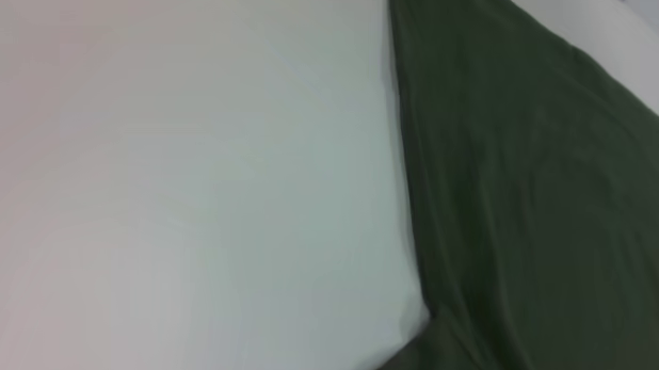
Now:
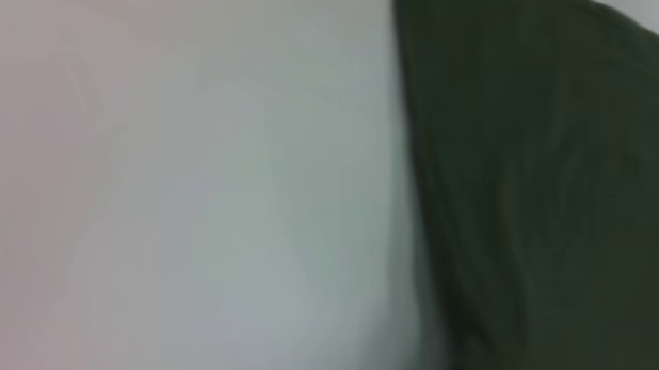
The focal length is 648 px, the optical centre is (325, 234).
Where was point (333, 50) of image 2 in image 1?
[340, 6]
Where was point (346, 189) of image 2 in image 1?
[344, 127]
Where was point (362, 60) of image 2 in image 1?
[367, 23]
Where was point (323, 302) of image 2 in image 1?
[314, 222]
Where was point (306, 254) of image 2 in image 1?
[301, 173]
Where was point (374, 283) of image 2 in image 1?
[366, 219]
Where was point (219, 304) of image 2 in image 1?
[208, 194]
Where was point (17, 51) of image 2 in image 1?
out of view
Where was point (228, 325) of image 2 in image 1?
[216, 216]
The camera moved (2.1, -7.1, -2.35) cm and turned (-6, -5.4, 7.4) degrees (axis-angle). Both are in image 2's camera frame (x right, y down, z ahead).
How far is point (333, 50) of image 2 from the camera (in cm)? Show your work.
In image 1: (340, 6)
Lens distortion: small
Without the rotation = (340, 6) rotated by (6, 5.4, -7.4) degrees = (368, -79)
Parallax in y = -79 - 50 = -129 px
Pixels from centre = -79 - 234 = -313 px
Depth = (focal length · move down - pixels from centre · move ahead) / parallax = (648 · (-7.1) - (-313) · (-2.35)) / (-129) = (-4600.8 - 735.55) / (-129) = -5336.35 / (-129) = 41.4 cm
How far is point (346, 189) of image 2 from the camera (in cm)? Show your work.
In image 1: (344, 127)
Lens distortion: small
Without the rotation = (344, 127) rotated by (6, 5.4, -7.4) degrees = (388, 49)
Parallax in y = 49 - 189 = -140 px
Pixels from centre = 49 - 234 = -185 px
Depth = (focal length · move down - pixels from centre · move ahead) / parallax = (648 · (-7.1) - (-185) · (-2.35)) / (-140) = (-4600.8 - 434.75) / (-140) = -5035.55 / (-140) = 36.0 cm
